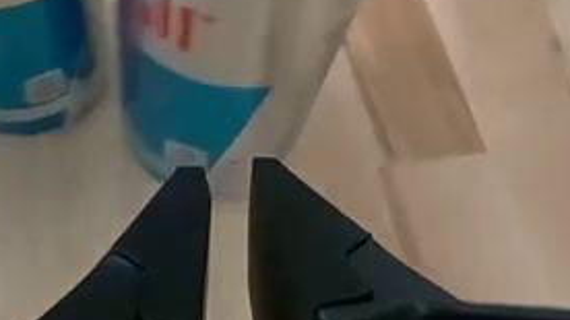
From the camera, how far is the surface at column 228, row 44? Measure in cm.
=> Approximately 13.0 cm.
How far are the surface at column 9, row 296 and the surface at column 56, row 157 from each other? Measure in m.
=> Approximately 0.042 m.
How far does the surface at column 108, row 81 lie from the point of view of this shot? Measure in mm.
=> Approximately 203 mm.
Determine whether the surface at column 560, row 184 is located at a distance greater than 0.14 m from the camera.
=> Yes.
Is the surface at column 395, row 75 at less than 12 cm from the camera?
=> No.
